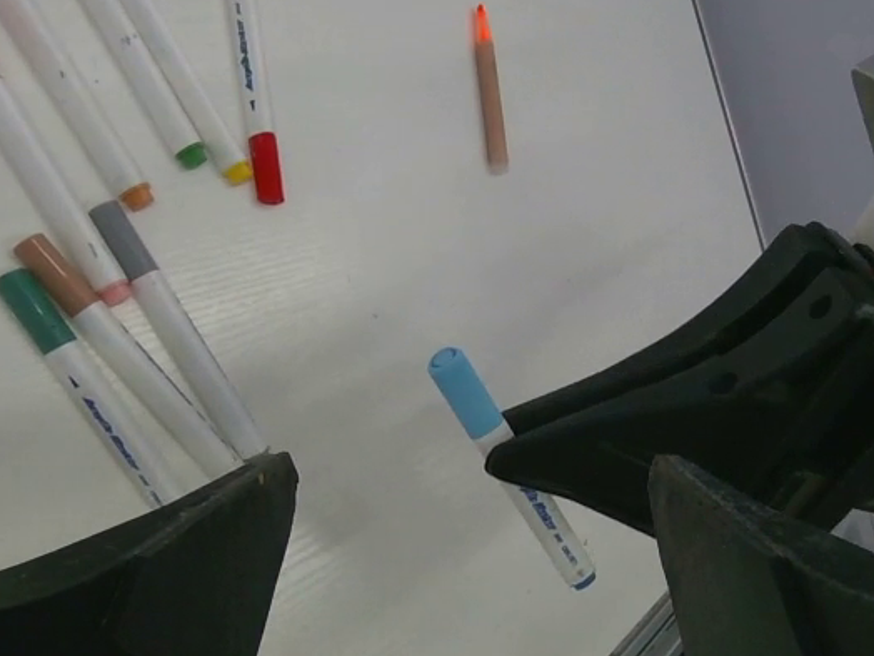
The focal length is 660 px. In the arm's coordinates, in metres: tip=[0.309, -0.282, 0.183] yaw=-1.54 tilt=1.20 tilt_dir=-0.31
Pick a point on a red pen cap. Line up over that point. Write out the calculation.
Red pen cap: pixel (264, 144)
Spot straight below the gripper: (223, 488)
Error right in the image: about 0.003 m
Error up in the image: about 0.154 m
Image right, in the arm's axes = (cos(yaw), sin(yaw)) = (cos(-1.54), sin(-1.54)) = (0.031, -1.000)
Image up, in the arm's axes = (-sin(yaw), cos(yaw)) = (1.000, 0.031)
Move = error right * image right + error up * image up = 0.003 * (0.031, -1.000) + 0.154 * (1.000, 0.031) = (0.154, 0.002) m
New position = tip + move = (0.309, -0.282) + (0.154, 0.002) = (0.463, -0.280) m
Length of the move = sqrt(0.154^2 + 0.002^2) = 0.154 m
Lined up before moving (within 0.02 m)? 0.154 >= 0.02, so no
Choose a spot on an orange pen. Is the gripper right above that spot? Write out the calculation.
Orange pen: pixel (482, 34)
Spot straight below the gripper: (223, 488)
Error right in the image: about 0.131 m
Error up in the image: about 0.278 m
Image right, in the arm's axes = (cos(yaw), sin(yaw)) = (cos(-1.54), sin(-1.54)) = (0.031, -1.000)
Image up, in the arm's axes = (-sin(yaw), cos(yaw)) = (1.000, 0.031)
Move = error right * image right + error up * image up = 0.131 * (0.031, -1.000) + 0.278 * (1.000, 0.031) = (0.282, -0.122) m
New position = tip + move = (0.309, -0.282) + (0.282, -0.122) = (0.591, -0.404) m
Length of the move = sqrt(0.282^2 + (-0.122)^2) = 0.307 m
Lined up (within 0.02 m)? 0.307 >= 0.02, so no
